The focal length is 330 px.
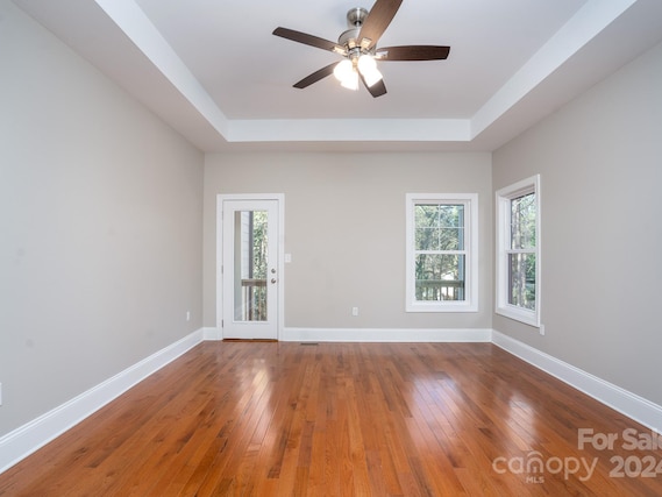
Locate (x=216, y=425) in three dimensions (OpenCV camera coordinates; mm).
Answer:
(-800, 1236, 2299)

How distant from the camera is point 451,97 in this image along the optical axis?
3562mm

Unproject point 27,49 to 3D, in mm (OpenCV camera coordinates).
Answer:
(-1818, -1189, 1947)

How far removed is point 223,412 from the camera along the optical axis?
2483 mm

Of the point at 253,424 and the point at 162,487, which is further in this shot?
the point at 253,424

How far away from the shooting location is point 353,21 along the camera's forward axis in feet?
7.56

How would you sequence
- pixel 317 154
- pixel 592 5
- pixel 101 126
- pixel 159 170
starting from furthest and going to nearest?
pixel 317 154 → pixel 159 170 → pixel 101 126 → pixel 592 5

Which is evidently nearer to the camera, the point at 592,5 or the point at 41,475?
the point at 41,475

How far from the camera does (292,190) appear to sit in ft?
15.1

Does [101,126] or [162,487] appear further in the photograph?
[101,126]

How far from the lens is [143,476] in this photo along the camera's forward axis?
178cm

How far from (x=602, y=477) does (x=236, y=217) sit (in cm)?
432

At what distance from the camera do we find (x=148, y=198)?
3.24 meters

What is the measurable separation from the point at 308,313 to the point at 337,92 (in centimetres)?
280

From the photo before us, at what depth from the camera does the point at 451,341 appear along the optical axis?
4.55 m

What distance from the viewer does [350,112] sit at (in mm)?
3895

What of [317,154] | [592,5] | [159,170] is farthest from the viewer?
[317,154]

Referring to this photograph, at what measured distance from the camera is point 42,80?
2.06 meters

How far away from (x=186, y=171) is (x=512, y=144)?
4.03 meters

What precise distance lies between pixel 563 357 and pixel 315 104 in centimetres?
360

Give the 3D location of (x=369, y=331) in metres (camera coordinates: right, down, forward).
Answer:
(0.52, 1.14, 4.56)

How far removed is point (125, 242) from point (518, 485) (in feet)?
10.8

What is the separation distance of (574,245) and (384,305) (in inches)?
89.7
